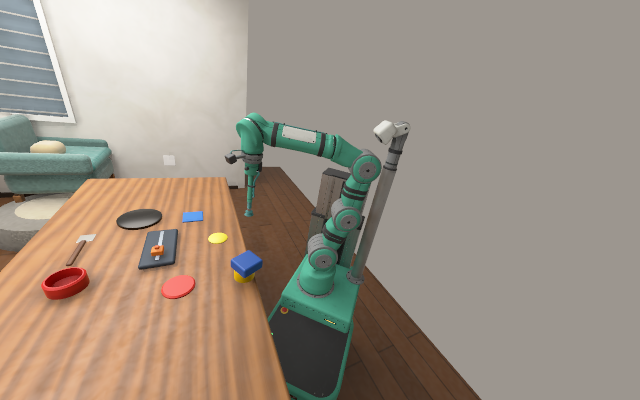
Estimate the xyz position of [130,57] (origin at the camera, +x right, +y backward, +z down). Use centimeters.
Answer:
(-189.6, -224.5, -142.6)

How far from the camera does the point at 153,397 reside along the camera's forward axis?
0.540m

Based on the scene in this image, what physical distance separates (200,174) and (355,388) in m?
2.903

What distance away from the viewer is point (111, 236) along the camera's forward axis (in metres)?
0.988

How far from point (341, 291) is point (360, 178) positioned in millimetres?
539

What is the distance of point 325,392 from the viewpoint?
1.043 m

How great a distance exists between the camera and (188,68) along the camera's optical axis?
2479 millimetres

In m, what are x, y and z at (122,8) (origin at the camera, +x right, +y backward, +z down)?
(-1.828, -2.077, -1.773)

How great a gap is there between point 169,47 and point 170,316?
9.066 feet

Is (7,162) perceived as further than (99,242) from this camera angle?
Yes

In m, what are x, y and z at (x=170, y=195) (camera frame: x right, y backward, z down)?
(-0.915, -1.374, -0.028)

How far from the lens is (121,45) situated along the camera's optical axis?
2.181 metres

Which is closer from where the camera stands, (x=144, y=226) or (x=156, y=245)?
(x=156, y=245)

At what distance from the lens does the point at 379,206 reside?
890mm

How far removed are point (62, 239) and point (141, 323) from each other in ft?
2.003

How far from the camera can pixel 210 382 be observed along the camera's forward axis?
0.584 m

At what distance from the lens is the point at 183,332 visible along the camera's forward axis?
0.683 m

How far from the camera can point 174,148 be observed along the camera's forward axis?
9.087 feet

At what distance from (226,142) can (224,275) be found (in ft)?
8.238

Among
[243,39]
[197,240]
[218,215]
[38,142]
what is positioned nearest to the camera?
[197,240]

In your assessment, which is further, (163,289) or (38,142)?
(38,142)

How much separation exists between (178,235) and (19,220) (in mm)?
1869

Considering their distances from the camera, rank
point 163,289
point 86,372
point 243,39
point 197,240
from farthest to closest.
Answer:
point 243,39
point 197,240
point 163,289
point 86,372
